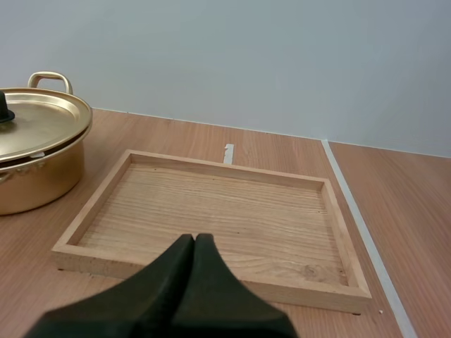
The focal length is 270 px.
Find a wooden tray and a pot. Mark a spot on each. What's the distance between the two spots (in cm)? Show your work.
Wooden tray: at (276, 223), depth ≈ 29.2 cm
Pot: at (46, 123), depth ≈ 28.0 cm
Offset across the image ≈ 26.2 cm
Depth offset = 29.2 - 28.0 = 1.2 cm
Distance = √(offset across the image² + depth offset²) = √(26.2² + 1.2²) = 26.2 cm
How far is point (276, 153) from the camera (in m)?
0.428
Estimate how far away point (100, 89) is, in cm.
45.7
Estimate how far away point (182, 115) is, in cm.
47.6
